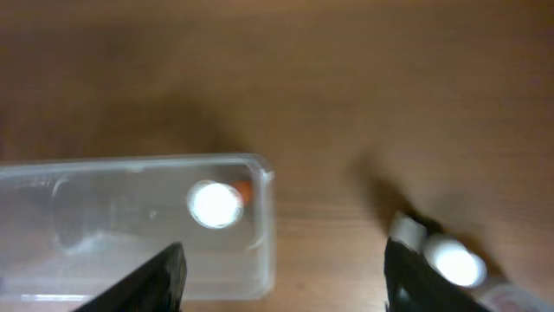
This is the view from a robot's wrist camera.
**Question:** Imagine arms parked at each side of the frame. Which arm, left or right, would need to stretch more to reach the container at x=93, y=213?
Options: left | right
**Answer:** right

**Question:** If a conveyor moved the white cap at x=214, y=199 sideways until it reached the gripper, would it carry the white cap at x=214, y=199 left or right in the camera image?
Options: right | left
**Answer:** right

